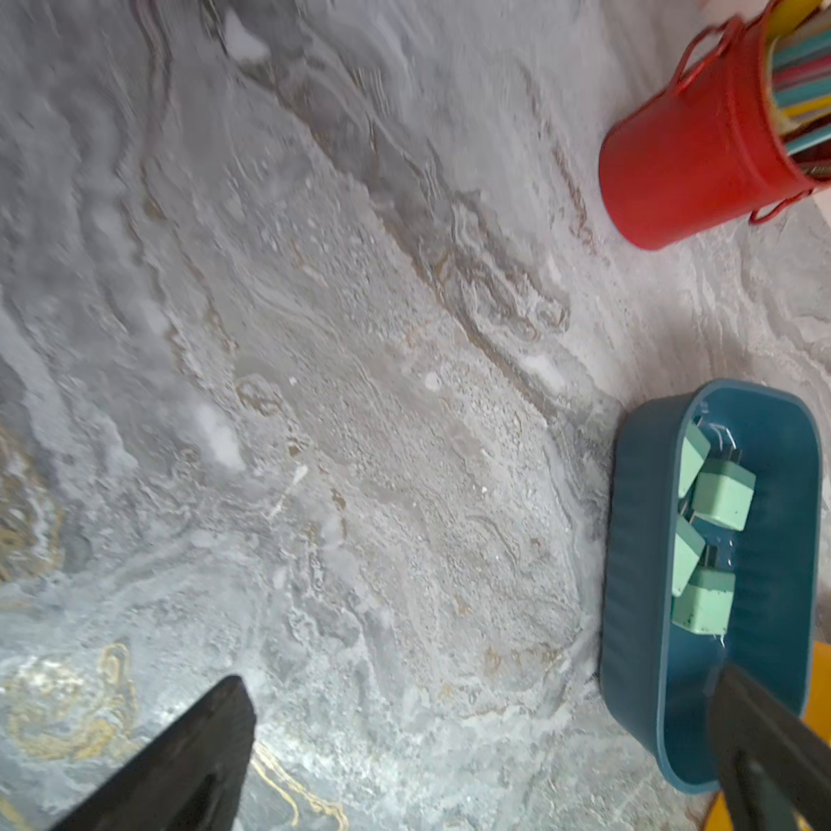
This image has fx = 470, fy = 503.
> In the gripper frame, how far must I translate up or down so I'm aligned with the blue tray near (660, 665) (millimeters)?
Move 150 millimeters down.
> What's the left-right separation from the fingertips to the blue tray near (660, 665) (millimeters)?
About 103 millimeters right, I think.
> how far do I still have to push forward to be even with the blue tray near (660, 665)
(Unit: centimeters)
Roughly 11.8 centimeters.
